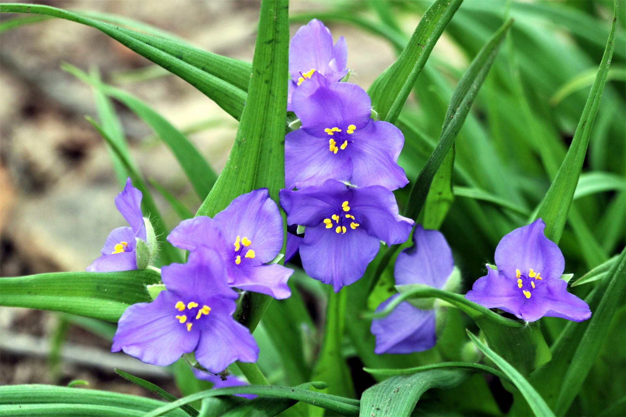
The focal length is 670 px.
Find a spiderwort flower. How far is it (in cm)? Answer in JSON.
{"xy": [188, 319], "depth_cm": 22.3}
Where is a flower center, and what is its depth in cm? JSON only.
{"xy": [342, 219], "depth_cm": 25.0}
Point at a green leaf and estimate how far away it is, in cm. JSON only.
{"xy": [576, 152], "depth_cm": 25.7}
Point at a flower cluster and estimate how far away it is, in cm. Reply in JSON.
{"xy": [338, 164], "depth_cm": 24.4}
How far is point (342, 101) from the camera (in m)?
0.239
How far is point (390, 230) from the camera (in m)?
0.244
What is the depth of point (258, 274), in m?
0.229
